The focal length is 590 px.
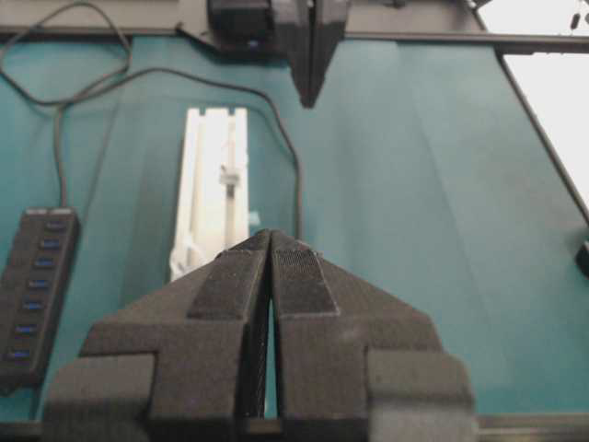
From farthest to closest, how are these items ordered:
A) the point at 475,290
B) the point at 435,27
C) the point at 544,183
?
the point at 435,27 > the point at 544,183 > the point at 475,290

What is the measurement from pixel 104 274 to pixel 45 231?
2.49 inches

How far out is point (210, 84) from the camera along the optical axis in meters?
0.671

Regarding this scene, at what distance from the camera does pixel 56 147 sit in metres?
0.581

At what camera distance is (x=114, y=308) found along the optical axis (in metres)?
0.460

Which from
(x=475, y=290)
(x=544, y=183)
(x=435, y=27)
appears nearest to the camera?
(x=475, y=290)

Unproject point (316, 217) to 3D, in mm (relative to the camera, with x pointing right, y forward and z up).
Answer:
(31, 539, -1)

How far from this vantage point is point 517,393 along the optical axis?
1.384 ft

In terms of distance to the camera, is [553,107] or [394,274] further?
[553,107]

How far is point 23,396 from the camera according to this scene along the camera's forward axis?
0.410m

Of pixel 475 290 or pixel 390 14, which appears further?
pixel 390 14

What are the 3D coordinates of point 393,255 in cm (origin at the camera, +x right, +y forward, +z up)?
(9.6, 51.0, -3.3)

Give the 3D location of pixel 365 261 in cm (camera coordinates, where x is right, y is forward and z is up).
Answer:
(7.2, 50.4, -3.8)

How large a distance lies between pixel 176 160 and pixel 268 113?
0.398ft

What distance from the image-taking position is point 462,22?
0.770 meters

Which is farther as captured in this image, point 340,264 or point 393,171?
point 393,171

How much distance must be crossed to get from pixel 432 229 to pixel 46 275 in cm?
33.1

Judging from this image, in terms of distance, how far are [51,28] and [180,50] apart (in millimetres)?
163

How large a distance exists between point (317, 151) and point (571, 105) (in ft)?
1.021

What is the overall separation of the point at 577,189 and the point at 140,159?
0.433 m

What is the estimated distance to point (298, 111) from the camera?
2.117ft

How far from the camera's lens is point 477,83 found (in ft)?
2.292

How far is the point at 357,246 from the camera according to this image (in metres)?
0.516
